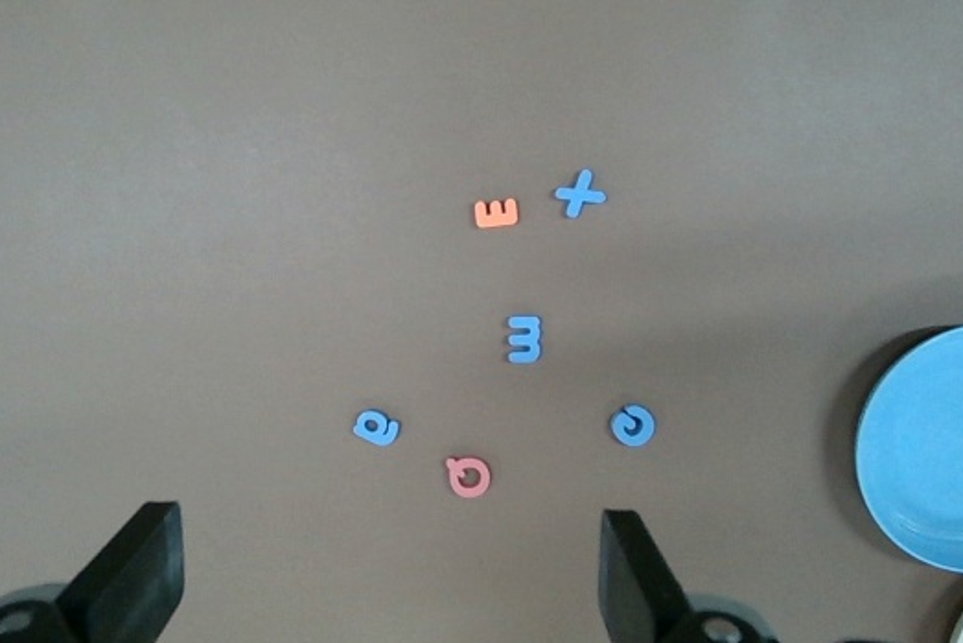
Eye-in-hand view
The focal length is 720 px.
Q1. In this wrist-cam shot, is the blue letters @ (523, 338) right of the fingers? Return JSON.
A1. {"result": true}

Q2. I need the approach-axis distance from the fingertips to the blue letters @ (523, 338). In cm, please. Return JSON.
A2. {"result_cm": 40.1}

Q3. Looking at the image, how far left or right of the fingertips is the pink-red letter @ (468, 476)? In cm, please. Return JSON. Use signs: + is right.
A3. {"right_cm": 3.5}

Q4. Let me know the depth of the pink-red letter @ (468, 476). In cm, please. Return JSON.
A4. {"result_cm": 57.8}

